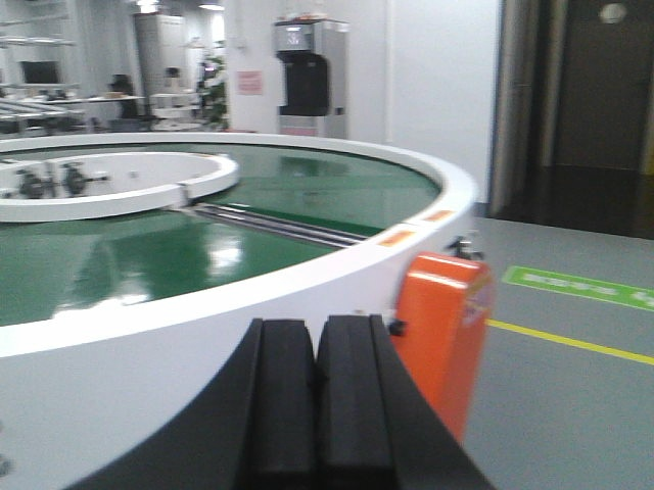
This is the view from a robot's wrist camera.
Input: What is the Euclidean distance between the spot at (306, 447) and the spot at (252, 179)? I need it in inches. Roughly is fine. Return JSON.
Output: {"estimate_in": 50}
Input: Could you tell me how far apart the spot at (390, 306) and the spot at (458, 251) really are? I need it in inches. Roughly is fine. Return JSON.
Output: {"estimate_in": 8}
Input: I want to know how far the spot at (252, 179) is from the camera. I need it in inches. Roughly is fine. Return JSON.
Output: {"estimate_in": 52}
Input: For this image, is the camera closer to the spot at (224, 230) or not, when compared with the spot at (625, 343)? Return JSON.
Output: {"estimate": true}
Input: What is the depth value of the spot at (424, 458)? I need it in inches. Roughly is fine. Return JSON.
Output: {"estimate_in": 3}
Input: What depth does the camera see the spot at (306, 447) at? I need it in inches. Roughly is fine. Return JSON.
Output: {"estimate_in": 3}
